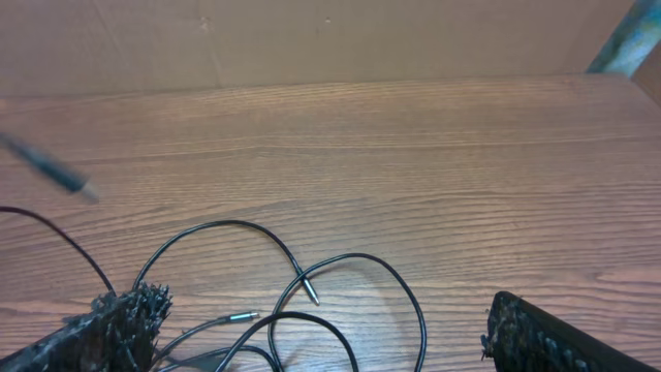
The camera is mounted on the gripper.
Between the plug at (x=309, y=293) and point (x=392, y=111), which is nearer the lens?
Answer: the plug at (x=309, y=293)
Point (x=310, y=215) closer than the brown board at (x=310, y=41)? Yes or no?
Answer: yes
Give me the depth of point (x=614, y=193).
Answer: 44.0cm
